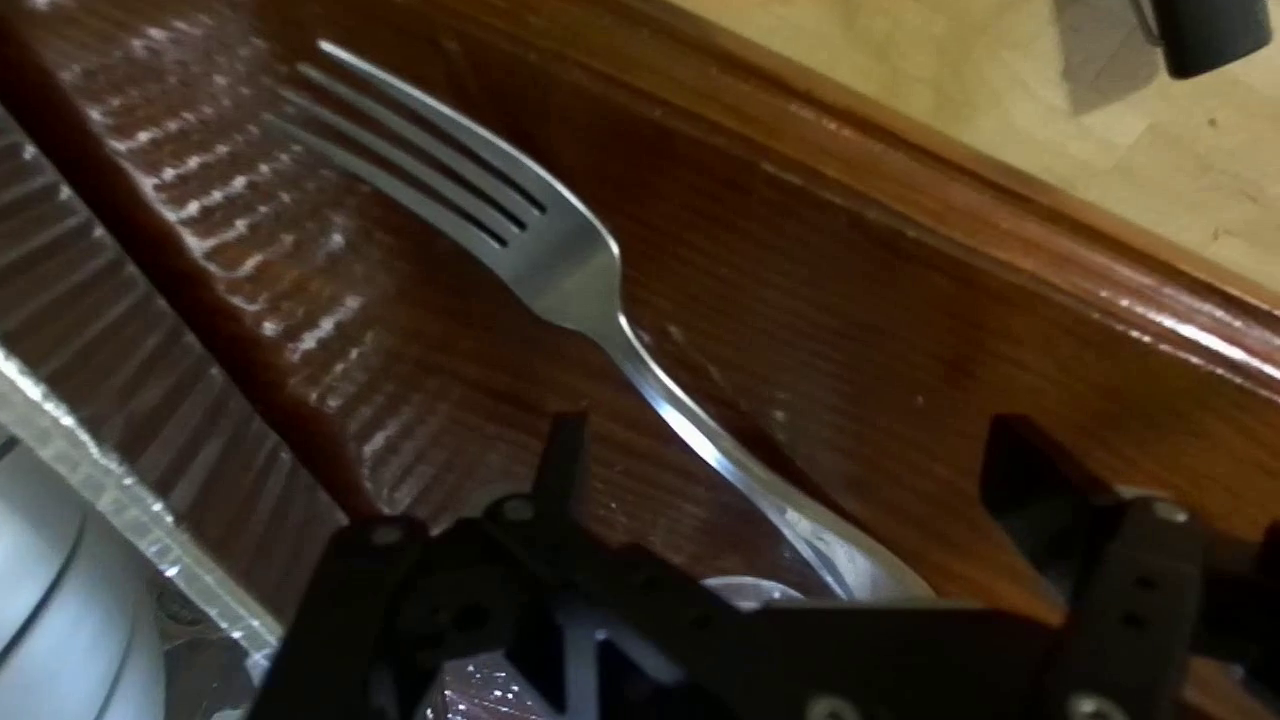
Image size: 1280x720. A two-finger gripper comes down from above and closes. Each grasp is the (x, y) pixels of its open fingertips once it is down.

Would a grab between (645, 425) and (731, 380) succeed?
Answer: Yes

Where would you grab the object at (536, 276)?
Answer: [[634, 422], [720, 361]]

